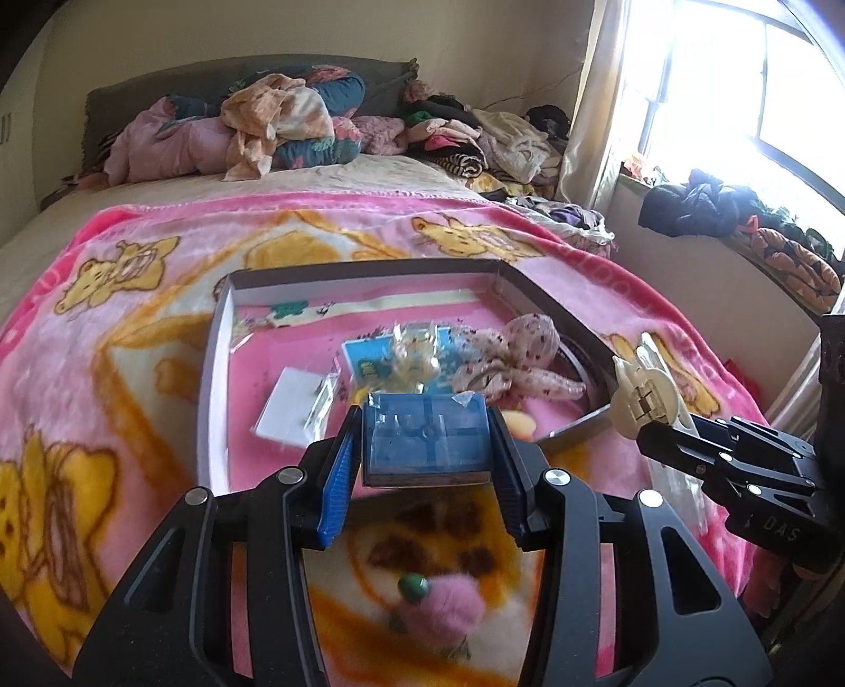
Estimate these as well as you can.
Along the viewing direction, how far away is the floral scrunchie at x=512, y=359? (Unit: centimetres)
It's about 24.1 centimetres away.
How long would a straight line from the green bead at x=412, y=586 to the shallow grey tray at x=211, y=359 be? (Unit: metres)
0.176 metres
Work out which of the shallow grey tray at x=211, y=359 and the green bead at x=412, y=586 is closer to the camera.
The green bead is closer to the camera.
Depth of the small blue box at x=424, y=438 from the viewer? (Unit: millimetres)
It's 99 millimetres away.
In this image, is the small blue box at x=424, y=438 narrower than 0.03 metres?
no
